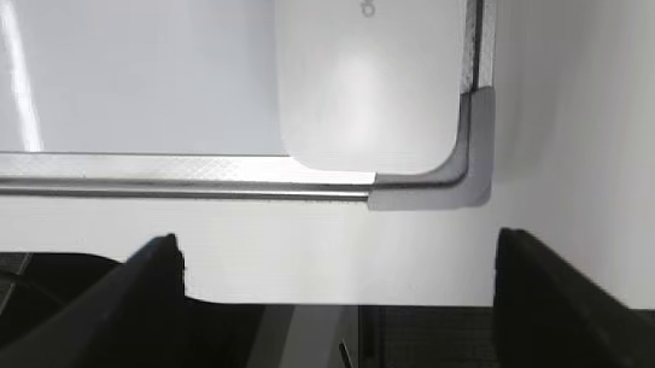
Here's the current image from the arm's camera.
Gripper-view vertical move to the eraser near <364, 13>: up
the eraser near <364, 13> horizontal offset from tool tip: 12 millimeters to the right
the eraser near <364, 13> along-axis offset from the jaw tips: 111 millimeters
